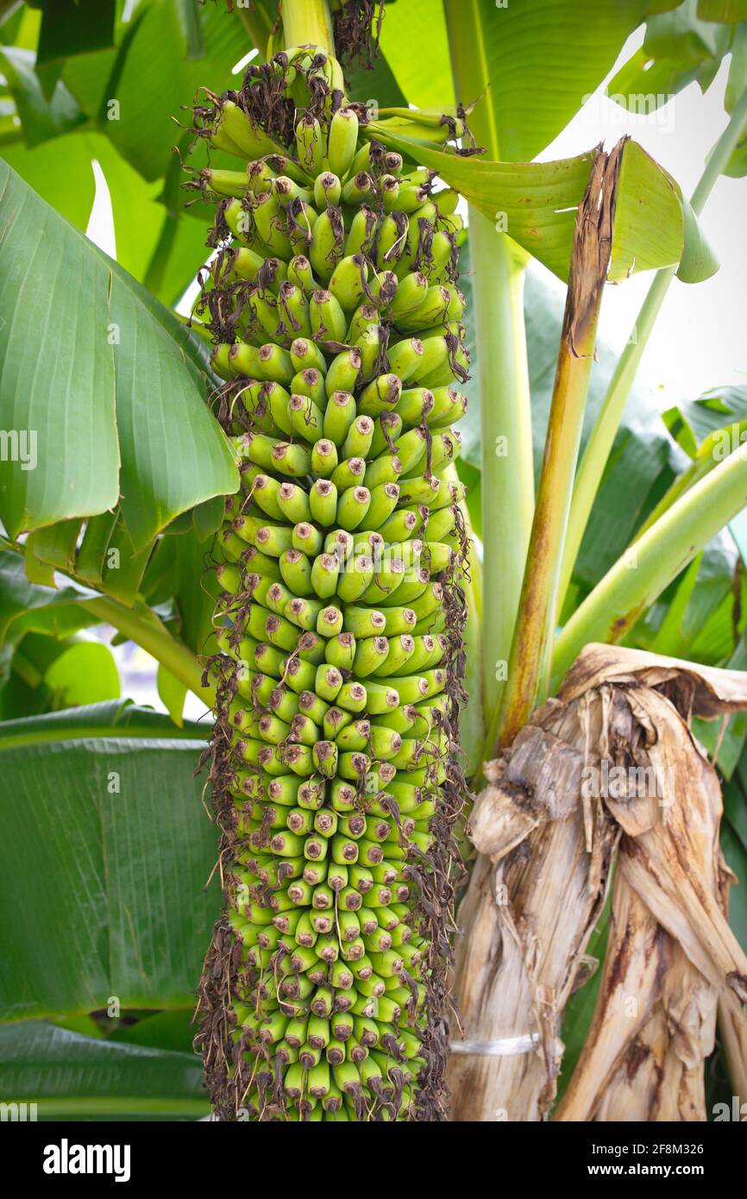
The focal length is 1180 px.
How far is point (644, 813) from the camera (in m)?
1.355
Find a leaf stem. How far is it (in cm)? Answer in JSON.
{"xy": [558, 454], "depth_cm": 129.8}
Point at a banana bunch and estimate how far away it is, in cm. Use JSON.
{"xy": [335, 612], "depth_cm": 108.7}
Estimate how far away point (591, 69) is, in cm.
141.6
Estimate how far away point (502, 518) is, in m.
1.502
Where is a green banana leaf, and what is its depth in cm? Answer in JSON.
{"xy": [559, 200], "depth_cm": 113.5}
